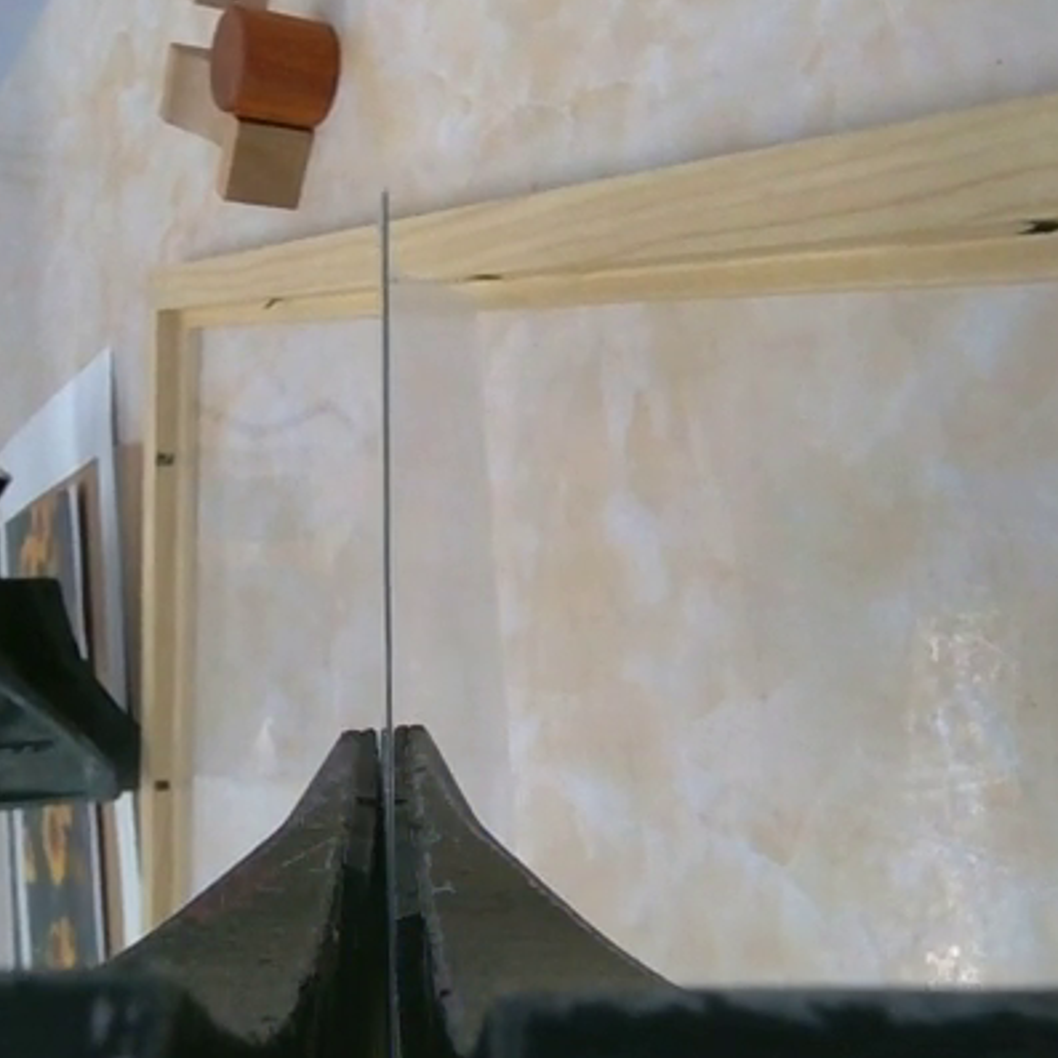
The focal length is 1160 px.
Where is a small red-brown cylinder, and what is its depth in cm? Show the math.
Position in the image: (270, 51)
Opposite edges: (213, 58), (336, 78)
Size in the image = sqrt((336 - 213)^2 + (78 - 58)^2) = 125 px
Actual size ≈ 3.6 cm
Depth = focal length * actual size / size in the image = 1160 * 3.6 / 125 = 33.4 cm
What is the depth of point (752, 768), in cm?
20.6
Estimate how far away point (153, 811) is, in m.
0.483
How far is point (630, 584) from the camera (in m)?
0.233
